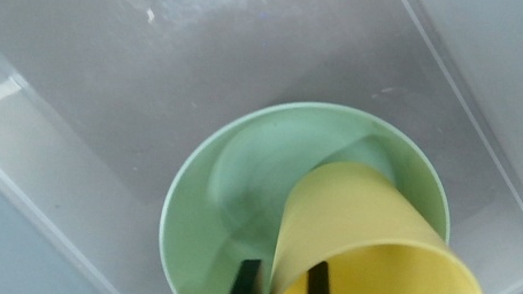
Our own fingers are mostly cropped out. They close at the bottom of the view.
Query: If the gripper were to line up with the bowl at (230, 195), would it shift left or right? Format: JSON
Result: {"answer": "left"}
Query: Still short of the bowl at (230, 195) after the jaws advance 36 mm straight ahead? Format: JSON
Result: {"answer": true}
